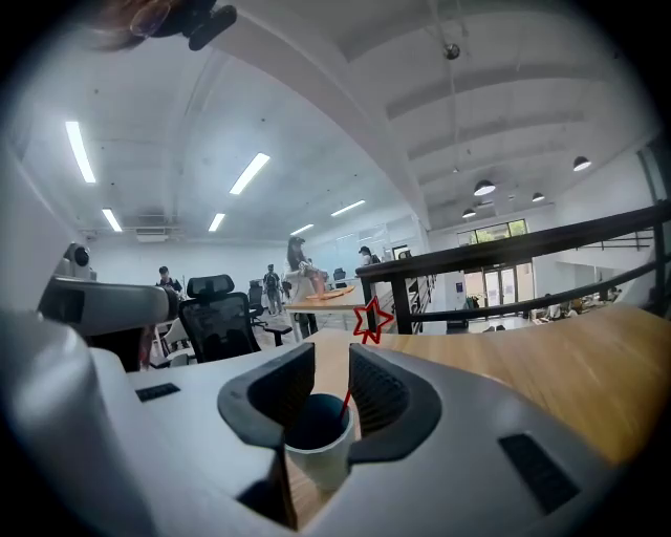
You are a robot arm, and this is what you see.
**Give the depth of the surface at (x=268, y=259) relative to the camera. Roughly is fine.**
694 cm

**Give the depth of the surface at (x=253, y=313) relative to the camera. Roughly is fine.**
360 cm

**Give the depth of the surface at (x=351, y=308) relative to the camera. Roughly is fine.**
120 cm

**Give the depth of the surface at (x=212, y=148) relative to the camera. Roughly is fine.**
220 cm

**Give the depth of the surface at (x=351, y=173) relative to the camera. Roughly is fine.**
427 cm

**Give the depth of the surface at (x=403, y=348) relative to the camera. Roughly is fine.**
47 cm

